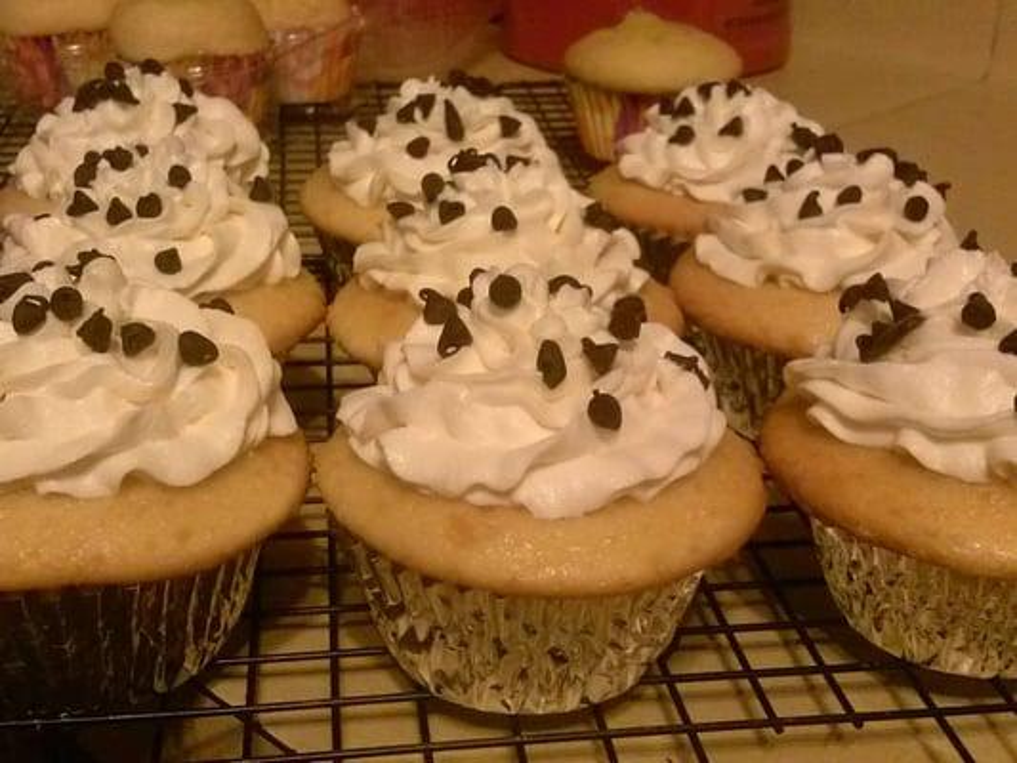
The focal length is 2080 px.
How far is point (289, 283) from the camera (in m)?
0.46
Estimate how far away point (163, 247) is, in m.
0.44
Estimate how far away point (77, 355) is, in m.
0.36
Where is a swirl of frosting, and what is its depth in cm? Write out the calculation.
Position in the image: (535, 403)
Edges: (348, 395), (722, 414)
Apparent size = √((722 - 348)² + (414 - 395)²) = 374 px
Physical size ≈ 6.6 cm
Depth = focal length · physical size / apparent size = 2080 · 6.6 / 374 = 36.7 cm
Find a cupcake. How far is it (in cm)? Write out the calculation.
Position in the image: (537, 494)
Edges: (487, 708), (582, 288)
Apparent size = √((582 - 487)² + (708 - 288)²) = 431 px
Physical size ≈ 7.6 cm
Depth = focal length · physical size / apparent size = 2080 · 7.6 / 431 = 36.7 cm
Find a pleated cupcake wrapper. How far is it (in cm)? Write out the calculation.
Position in the image: (518, 639)
Edges: (376, 624), (659, 651)
Apparent size = √((659 - 376)² + (651 - 624)²) = 284 px
Physical size ≈ 5.0 cm
Depth = focal length · physical size / apparent size = 2080 · 5.0 / 284 = 36.6 cm
